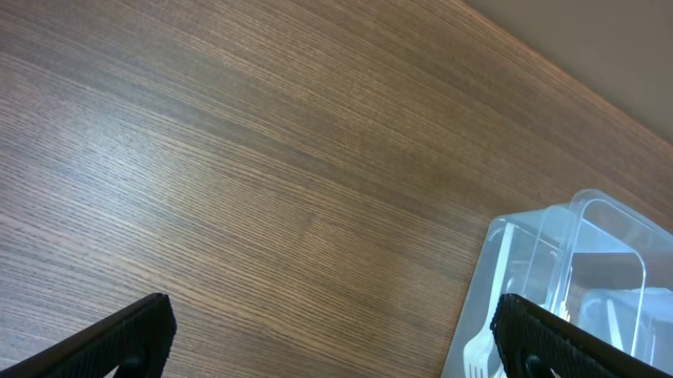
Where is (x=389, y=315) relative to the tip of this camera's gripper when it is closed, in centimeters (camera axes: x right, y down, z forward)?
(4.6, 7.3, 19.5)

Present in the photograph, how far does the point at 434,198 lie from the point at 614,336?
0.827 feet

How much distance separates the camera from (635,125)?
417 millimetres

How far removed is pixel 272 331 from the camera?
26.1cm

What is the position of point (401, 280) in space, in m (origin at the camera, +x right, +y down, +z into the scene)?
(0.056, 0.079, 0.298)

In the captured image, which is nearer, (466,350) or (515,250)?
(466,350)

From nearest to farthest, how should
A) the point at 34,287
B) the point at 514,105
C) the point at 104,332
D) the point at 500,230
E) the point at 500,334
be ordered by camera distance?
the point at 104,332 → the point at 500,334 → the point at 34,287 → the point at 500,230 → the point at 514,105

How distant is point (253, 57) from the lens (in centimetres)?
28.7

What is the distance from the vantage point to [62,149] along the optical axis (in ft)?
0.778

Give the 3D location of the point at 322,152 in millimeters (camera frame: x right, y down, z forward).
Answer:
(-13, -32, 293)

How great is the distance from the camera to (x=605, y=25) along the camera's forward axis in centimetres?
33.8

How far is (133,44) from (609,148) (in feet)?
1.646

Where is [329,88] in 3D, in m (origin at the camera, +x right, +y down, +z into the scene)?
(-0.007, -0.090, 0.304)

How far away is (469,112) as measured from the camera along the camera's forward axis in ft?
1.131

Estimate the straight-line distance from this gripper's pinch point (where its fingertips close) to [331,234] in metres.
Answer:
0.190

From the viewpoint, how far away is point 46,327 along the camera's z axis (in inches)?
8.69

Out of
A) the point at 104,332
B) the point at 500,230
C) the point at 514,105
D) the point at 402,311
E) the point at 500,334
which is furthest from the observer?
the point at 514,105

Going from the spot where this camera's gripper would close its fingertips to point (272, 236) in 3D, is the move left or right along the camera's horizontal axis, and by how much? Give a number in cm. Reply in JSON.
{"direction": "left", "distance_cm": 5.0}

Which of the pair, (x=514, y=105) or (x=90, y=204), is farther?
(x=514, y=105)

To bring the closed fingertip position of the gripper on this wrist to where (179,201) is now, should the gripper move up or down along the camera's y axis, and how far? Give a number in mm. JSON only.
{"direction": "up", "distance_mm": 25}

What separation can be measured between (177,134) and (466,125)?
0.266m

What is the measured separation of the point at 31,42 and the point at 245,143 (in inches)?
6.41

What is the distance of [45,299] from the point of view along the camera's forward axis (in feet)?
0.730

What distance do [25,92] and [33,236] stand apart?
10.1 cm

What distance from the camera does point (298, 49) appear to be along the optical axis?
30.0 cm

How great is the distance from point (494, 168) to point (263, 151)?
0.230 m

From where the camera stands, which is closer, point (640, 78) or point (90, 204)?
point (90, 204)
